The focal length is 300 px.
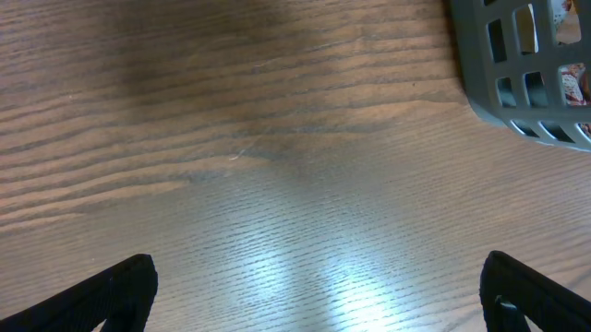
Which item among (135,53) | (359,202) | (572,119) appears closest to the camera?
(572,119)

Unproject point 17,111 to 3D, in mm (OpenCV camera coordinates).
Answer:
(-187, -37, 198)

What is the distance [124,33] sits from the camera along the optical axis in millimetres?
202

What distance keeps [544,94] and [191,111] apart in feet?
0.718

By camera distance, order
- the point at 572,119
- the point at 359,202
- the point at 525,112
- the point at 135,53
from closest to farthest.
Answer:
the point at 572,119 → the point at 525,112 → the point at 135,53 → the point at 359,202

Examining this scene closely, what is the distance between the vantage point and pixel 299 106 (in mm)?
225

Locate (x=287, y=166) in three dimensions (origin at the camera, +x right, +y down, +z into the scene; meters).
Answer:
(-0.008, 0.000, 0.229)

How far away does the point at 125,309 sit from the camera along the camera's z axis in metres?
0.079

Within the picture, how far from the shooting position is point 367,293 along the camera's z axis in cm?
25.2

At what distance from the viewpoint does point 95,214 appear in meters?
0.213

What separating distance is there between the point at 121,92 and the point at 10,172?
0.092m

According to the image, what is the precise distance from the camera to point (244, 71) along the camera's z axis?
216 millimetres

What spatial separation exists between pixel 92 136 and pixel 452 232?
291mm

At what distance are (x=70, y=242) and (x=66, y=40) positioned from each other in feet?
0.458

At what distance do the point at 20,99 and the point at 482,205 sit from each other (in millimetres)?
359

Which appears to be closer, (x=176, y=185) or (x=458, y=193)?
(x=176, y=185)

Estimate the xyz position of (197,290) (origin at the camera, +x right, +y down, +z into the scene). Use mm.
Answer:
(-78, 96, 231)

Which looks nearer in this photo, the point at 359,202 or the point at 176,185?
the point at 176,185

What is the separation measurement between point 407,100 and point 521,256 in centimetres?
18.2

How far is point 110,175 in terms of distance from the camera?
0.211 metres

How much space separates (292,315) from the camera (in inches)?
9.65

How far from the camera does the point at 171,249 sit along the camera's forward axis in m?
0.224

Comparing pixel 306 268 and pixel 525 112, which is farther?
pixel 306 268
